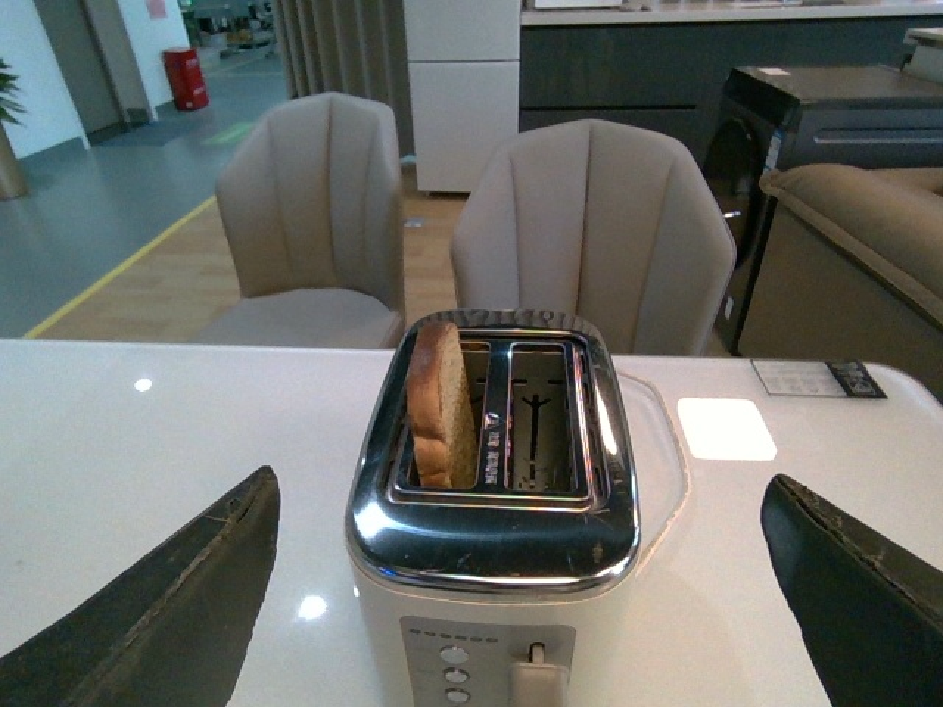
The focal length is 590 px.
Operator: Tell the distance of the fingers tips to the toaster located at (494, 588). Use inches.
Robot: The fingertips are 7.3 in from the toaster located at (494, 588).
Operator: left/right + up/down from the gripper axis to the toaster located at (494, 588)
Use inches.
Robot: To line the gripper up with the toaster located at (494, 588) in its own frame, it should move 0.1 in to the right and 6.1 in down.
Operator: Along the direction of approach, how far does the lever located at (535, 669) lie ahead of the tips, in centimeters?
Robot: 9.5 cm in the pointing direction.
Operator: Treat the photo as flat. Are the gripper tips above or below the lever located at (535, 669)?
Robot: In the photo, the gripper tips are above the lever located at (535, 669).
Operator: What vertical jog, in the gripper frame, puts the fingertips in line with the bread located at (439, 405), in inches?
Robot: For the arm to point straight at the bread located at (439, 405), its up/down shift in the gripper's own frame is 4.6 in down.
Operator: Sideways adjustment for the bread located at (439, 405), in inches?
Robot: Roughly 1.0 in to the left.
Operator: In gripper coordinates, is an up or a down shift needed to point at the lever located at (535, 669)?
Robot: In gripper coordinates, the vertical direction toward the lever located at (535, 669) is down.
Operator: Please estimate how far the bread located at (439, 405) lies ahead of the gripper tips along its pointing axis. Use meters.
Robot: 0.196 m.
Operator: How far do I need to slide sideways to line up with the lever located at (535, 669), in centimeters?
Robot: Estimate: 2.3 cm to the right.
